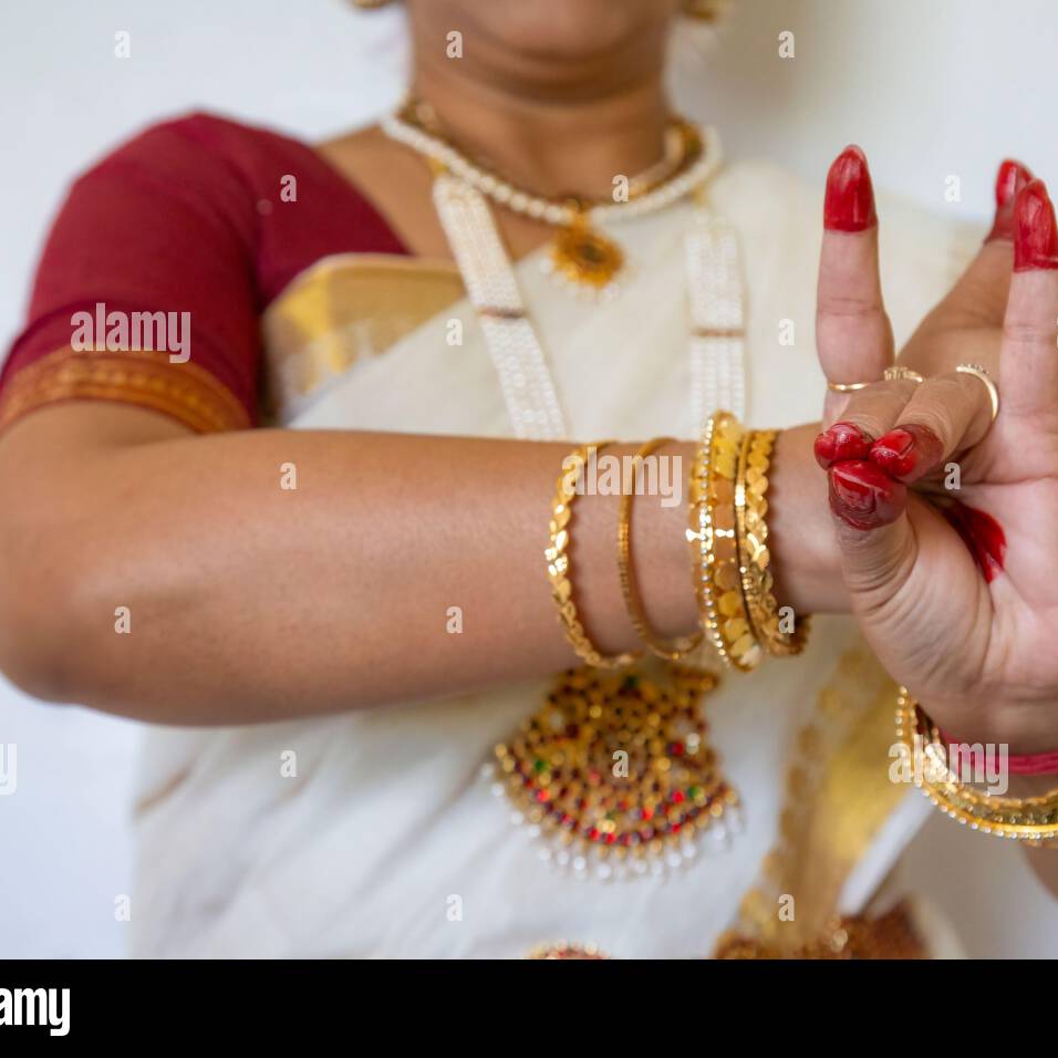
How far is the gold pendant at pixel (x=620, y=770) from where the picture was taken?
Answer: 71.4 cm.
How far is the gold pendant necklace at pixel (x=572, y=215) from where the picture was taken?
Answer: 80.1 cm.
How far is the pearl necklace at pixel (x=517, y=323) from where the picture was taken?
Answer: 75.7 cm.
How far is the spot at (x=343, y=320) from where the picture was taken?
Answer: 73.9 cm.
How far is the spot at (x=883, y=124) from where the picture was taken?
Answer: 92.3 cm.
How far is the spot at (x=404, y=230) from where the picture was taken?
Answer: 77.5 cm.
